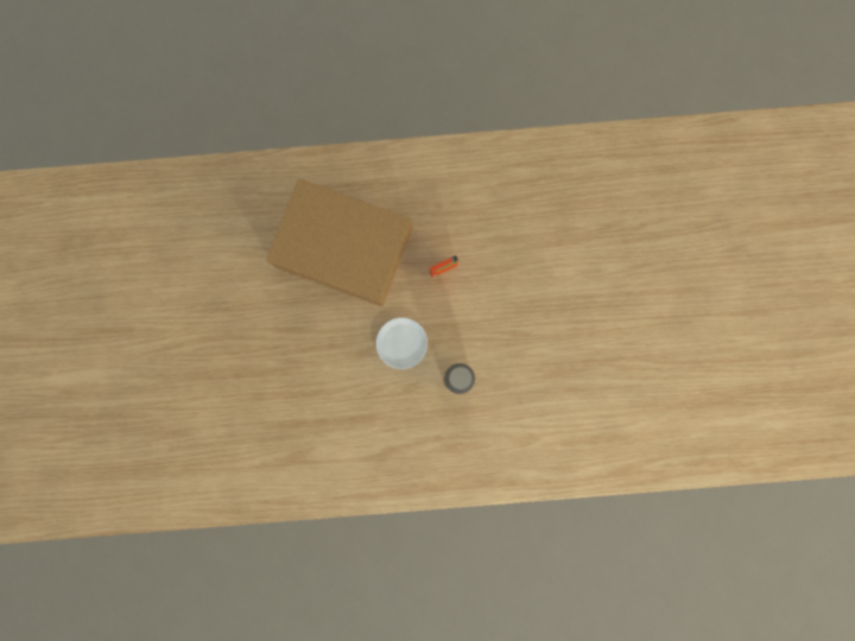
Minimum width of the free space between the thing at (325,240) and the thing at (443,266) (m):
0.05
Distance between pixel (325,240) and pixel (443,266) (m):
0.18
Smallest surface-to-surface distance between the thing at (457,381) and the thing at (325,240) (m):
0.14
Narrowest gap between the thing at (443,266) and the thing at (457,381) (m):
0.14
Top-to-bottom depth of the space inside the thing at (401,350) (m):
0.01
